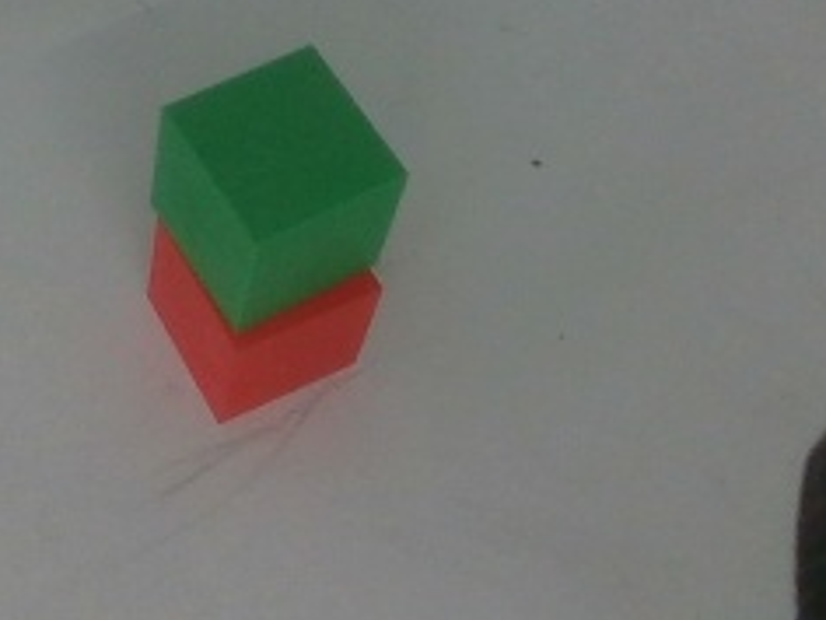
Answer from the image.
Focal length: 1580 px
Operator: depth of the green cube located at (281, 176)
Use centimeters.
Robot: 44 centimeters
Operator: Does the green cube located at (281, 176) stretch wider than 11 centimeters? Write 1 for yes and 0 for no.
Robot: 0
